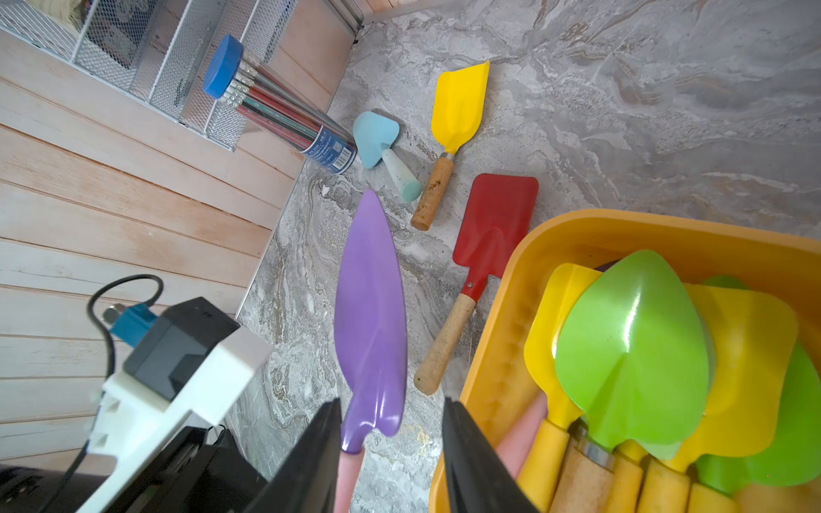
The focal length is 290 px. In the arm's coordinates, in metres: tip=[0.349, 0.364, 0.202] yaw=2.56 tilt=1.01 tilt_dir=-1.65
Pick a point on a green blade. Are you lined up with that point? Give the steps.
Green blade: at (631, 348)
Where the gripper would land, going straight down: (532, 394)
Offset right in the picture ≈ 0.068 m
Offset up in the picture ≈ 0.026 m
Picture right, in the arm's axes = (cos(yaw), sin(yaw)) = (cos(2.56), sin(2.56)) = (-0.836, 0.549)
Picture up, in the arm's axes = (-sin(yaw), cos(yaw)) = (-0.549, -0.836)
Move = offset right * picture right + offset up * picture up = 0.068 * (-0.836, 0.549) + 0.026 * (-0.549, -0.836) = (-0.071, 0.016) m
Goal = tip + move = (0.349, 0.364) + (-0.071, 0.016) = (0.278, 0.380) m
Distance to move = sqrt((-0.071)^2 + 0.016^2) = 0.073 m
Lined up (within 0.02 m)? 0.073 >= 0.02, so no
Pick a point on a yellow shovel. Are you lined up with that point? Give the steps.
Yellow shovel: at (460, 88)
Where the gripper would land, going straight down: (532, 394)
Offset right in the picture ≈ -0.026 m
Offset up in the picture ≈ 0.304 m
Picture right, in the arm's axes = (cos(yaw), sin(yaw)) = (cos(2.56), sin(2.56)) = (-0.836, 0.549)
Picture up, in the arm's axes = (-sin(yaw), cos(yaw)) = (-0.549, -0.836)
Move = offset right * picture right + offset up * picture up = -0.026 * (-0.836, 0.549) + 0.304 * (-0.549, -0.836) = (-0.145, -0.268) m
Goal = tip + move = (0.349, 0.364) + (-0.145, -0.268) = (0.204, 0.096) m
Distance to move = sqrt((-0.145)^2 + (-0.268)^2) = 0.305 m
Lined up (within 0.02 m)? 0.305 >= 0.02, so no
